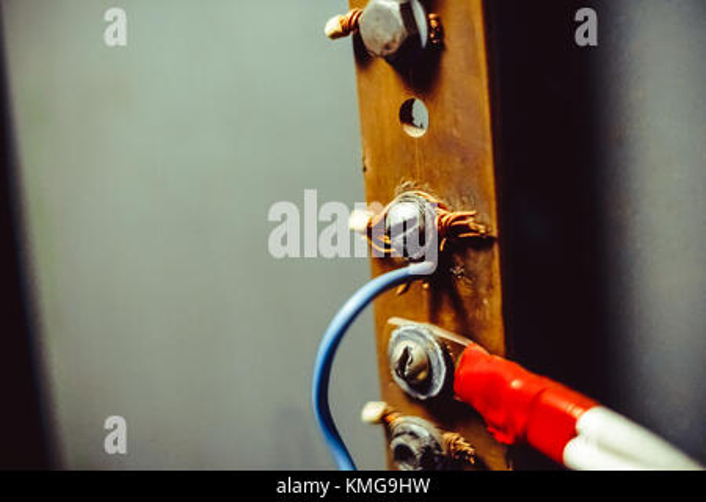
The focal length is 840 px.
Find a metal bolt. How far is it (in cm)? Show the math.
Pixel: (419, 361)
Opposite edges: (400, 327), (436, 396)
Apparent span = √((436 - 400)² + (396 - 327)²) = 78 px
Actual span ≈ 1.8 cm
Distance from the camera = focal length × actual span / apparent span = 840 × 1.8 / 78 = 19.4 cm
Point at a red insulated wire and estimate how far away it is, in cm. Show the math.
Pixel: (520, 402)
Opposite edges: (457, 366), (576, 433)
Apparent span = √((576 - 457)² + (433 - 366)²) = 137 px
Actual span ≈ 2.8 cm
Distance from the camera = focal length × actual span / apparent span = 840 × 2.8 / 137 = 17.2 cm
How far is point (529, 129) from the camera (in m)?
0.190
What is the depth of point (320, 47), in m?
0.244
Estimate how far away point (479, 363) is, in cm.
18.3
